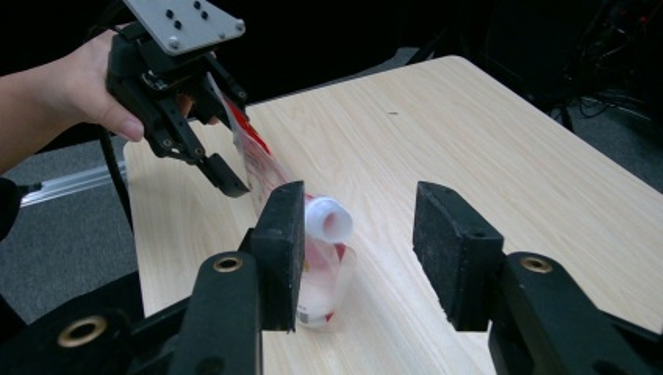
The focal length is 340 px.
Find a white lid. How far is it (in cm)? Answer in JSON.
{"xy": [327, 219], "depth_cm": 15.5}
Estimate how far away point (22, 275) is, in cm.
97.3
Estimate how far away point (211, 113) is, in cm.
28.2
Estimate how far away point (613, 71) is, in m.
1.549
